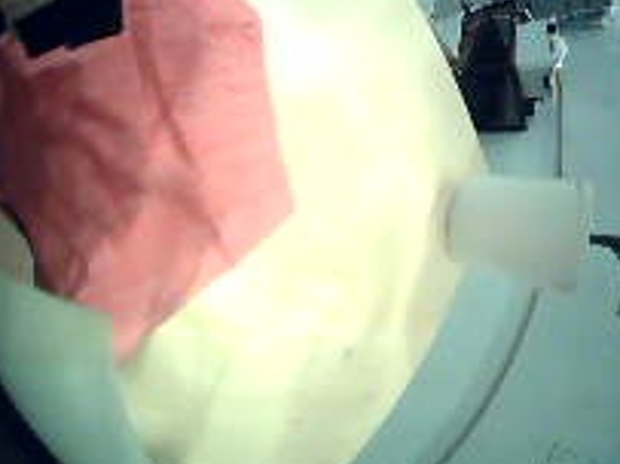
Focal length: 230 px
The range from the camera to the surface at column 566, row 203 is 181 millimeters.
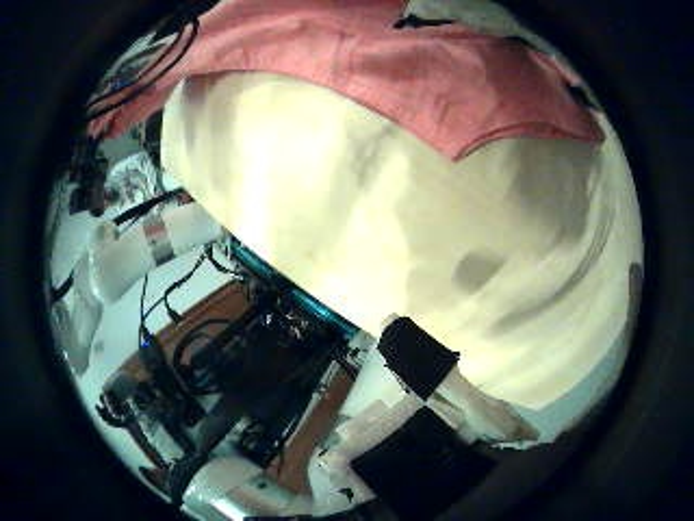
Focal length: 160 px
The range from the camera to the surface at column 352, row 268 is 134 millimeters.
